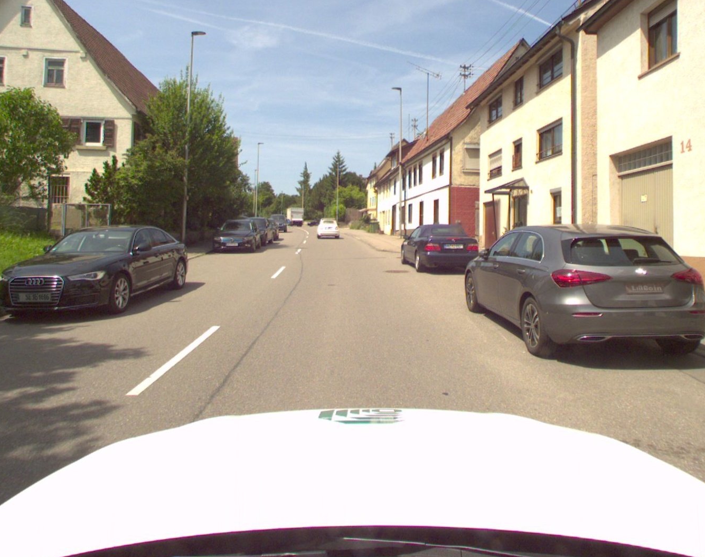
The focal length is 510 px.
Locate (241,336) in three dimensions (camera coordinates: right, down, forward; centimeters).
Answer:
(-144, 71, 679)

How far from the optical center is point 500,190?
63.5 feet

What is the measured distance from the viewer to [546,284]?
5.49 m

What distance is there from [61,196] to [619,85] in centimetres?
2123

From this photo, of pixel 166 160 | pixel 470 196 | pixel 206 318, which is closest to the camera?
pixel 206 318

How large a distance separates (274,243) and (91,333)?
74.2ft

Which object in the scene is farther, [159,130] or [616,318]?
[159,130]

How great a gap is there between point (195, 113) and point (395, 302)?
19.6 m

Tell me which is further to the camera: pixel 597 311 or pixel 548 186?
pixel 548 186

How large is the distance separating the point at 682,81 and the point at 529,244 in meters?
6.16

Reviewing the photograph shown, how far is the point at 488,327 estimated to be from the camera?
708cm

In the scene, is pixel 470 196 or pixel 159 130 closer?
pixel 159 130

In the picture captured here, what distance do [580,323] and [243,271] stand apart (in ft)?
36.6

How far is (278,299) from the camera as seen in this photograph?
9.80 metres

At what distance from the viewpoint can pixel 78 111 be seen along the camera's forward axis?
69.7 feet

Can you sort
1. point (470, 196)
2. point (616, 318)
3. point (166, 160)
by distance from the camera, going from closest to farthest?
1. point (616, 318)
2. point (166, 160)
3. point (470, 196)

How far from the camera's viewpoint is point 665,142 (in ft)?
34.2

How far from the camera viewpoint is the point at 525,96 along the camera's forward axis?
1773 cm

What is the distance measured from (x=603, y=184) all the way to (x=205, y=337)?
34.7 ft

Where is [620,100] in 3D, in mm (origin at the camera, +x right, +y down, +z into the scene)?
(6336, -4153, 11673)

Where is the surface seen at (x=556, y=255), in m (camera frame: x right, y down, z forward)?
(2.20, -0.26, 5.54)

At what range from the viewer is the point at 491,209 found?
22.1 m

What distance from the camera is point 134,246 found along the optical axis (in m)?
9.41
